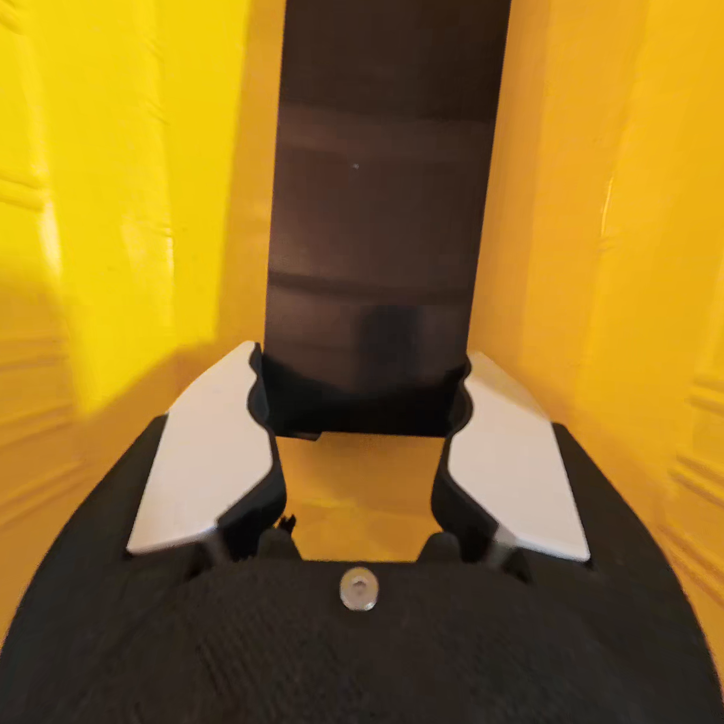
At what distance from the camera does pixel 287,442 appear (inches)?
It's about 6.3 inches away.
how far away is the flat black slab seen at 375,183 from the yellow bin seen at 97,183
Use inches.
Straight line: 3.8 inches.
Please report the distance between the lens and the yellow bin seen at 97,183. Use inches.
4.5 inches, roughly.
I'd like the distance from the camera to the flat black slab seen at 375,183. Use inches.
I'd say 4.1 inches.
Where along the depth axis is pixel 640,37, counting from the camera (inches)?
4.6 inches or so.
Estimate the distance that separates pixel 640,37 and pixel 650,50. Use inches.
It comes to 0.3 inches.
